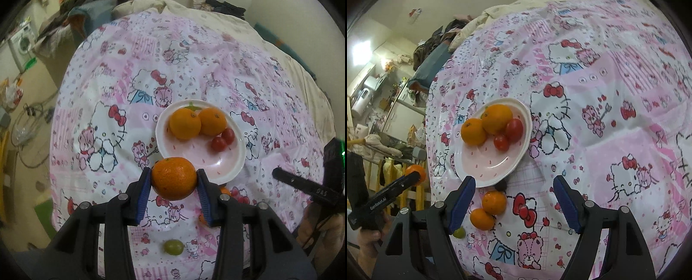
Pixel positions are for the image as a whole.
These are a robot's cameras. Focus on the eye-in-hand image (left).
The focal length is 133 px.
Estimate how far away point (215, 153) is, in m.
0.271
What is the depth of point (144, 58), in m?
0.351
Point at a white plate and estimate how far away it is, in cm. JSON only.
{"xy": [233, 170], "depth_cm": 23.7}
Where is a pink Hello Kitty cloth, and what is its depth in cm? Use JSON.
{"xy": [107, 120], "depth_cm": 22.9}
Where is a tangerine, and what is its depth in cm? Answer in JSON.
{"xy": [173, 178], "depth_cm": 9.9}
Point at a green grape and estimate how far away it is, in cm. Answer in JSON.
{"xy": [173, 247], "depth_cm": 15.4}
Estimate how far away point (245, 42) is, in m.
0.658
